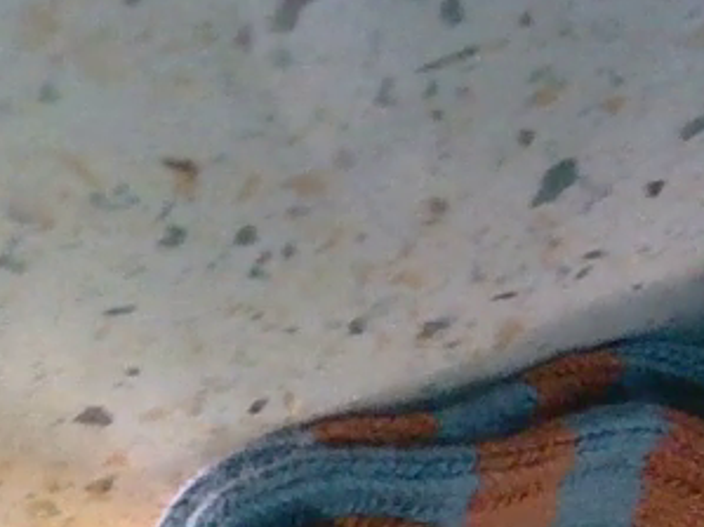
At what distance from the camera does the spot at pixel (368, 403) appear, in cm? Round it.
about 8 centimeters
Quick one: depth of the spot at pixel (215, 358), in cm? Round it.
about 7 centimeters
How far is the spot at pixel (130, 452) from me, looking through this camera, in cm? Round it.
about 7 centimeters
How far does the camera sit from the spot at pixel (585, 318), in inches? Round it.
about 3 inches
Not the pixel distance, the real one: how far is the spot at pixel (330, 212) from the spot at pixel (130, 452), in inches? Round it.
about 1 inch
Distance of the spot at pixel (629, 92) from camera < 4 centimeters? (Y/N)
N
